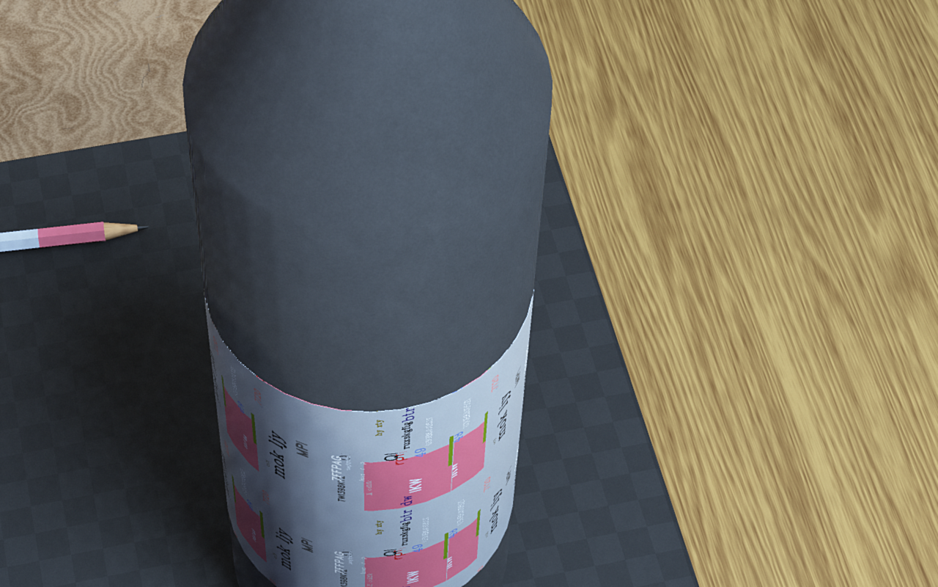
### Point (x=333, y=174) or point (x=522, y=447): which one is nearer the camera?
point (x=333, y=174)

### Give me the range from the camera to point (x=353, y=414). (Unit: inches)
approx. 23.0 inches

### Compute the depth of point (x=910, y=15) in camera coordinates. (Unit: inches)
approx. 71.0 inches

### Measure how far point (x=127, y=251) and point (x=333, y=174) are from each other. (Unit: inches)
approx. 11.8 inches

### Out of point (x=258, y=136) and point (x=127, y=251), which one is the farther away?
point (x=127, y=251)

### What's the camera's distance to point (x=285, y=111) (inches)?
approx. 20.1 inches

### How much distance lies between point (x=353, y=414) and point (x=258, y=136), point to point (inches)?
approx. 3.8 inches

